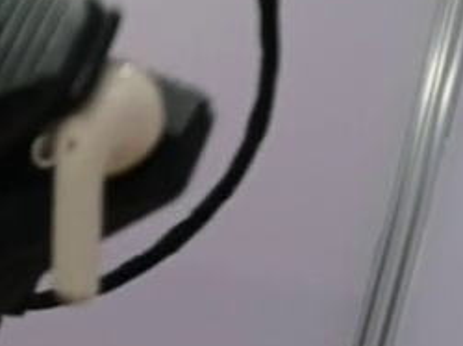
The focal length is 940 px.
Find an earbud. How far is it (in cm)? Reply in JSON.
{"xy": [119, 128], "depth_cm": 11.7}
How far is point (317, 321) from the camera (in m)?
0.969
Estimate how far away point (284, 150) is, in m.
0.912
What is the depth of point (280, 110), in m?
0.901
